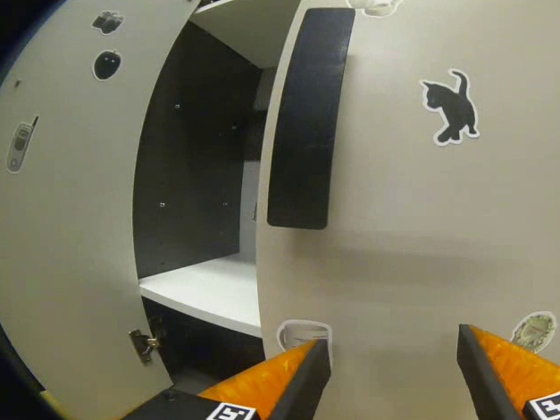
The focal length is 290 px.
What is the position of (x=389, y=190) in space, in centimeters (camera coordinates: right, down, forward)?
(6.7, -1.4, 16.4)

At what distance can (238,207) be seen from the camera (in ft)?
2.080

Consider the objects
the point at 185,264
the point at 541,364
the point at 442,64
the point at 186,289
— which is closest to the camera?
the point at 541,364

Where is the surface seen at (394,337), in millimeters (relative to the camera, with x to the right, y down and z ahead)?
(70, 99, 163)

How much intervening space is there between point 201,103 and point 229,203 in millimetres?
238

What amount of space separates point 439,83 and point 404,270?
142 millimetres

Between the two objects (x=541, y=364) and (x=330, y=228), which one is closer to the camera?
(x=541, y=364)

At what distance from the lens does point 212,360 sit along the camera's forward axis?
0.470 metres

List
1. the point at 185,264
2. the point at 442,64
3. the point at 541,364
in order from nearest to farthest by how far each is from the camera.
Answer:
1. the point at 541,364
2. the point at 442,64
3. the point at 185,264

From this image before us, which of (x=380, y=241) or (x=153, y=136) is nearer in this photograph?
(x=380, y=241)

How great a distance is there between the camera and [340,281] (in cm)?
17.5

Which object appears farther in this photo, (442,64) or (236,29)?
(236,29)

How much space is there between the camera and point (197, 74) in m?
0.423

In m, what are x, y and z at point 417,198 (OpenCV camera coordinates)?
(0.082, -0.008, 0.157)

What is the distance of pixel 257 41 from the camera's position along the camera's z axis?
0.456 metres

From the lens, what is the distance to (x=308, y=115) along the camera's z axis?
14.6 cm

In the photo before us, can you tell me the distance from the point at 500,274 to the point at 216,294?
1.041 ft

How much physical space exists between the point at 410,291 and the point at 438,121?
125 millimetres

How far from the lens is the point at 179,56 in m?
0.366

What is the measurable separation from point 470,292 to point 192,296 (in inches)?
12.17

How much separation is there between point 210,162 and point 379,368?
46.0 cm

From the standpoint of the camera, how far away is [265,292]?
196 millimetres

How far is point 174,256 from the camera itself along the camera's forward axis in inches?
17.28
